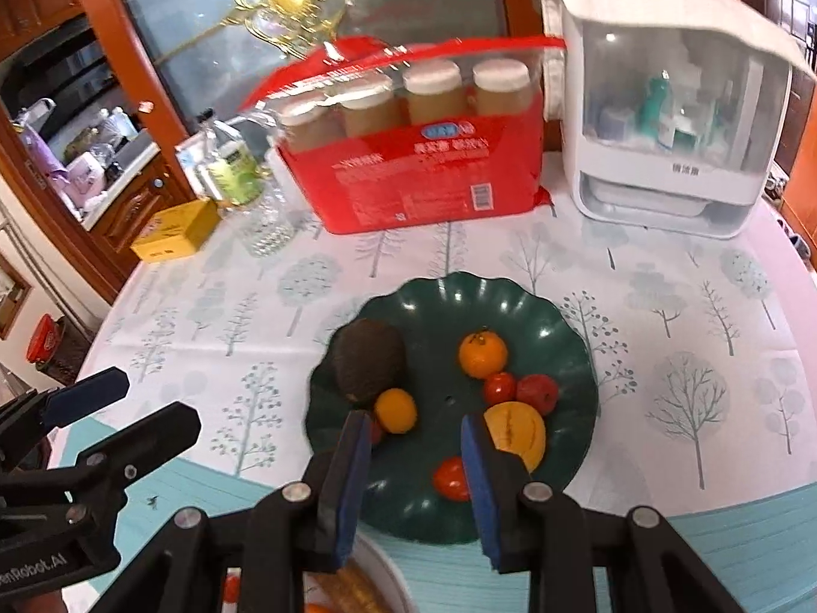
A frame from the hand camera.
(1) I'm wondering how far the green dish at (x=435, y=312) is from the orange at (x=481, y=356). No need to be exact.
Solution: My estimate is 8cm.
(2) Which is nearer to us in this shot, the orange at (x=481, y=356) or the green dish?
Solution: The orange.
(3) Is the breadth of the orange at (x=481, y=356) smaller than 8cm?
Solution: Yes
